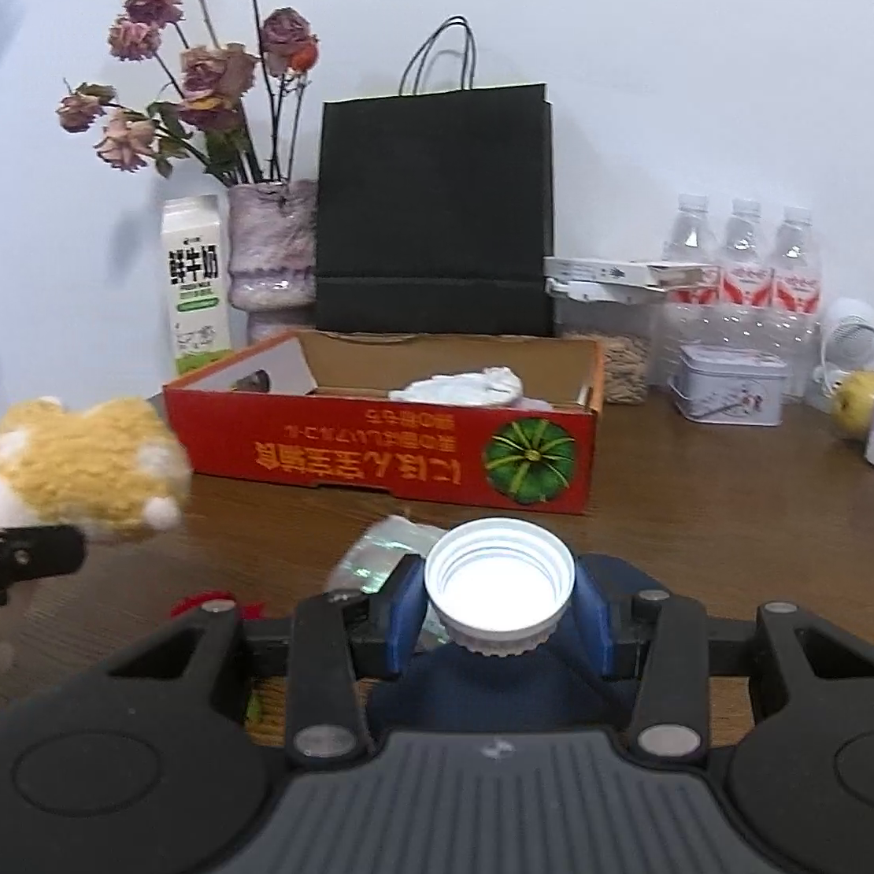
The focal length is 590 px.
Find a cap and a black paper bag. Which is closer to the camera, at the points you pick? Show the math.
Cap: at (496, 575), depth ~ 13.2 cm
Black paper bag: at (435, 188), depth ~ 55.4 cm
Compare the depths: 13.2 < 55.4
Closer: cap
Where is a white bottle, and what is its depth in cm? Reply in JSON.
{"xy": [745, 269], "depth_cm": 58.1}
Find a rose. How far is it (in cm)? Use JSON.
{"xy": [133, 42], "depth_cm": 46.1}
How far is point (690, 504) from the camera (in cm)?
39.1
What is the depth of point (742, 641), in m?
0.089
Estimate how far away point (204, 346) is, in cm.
61.5
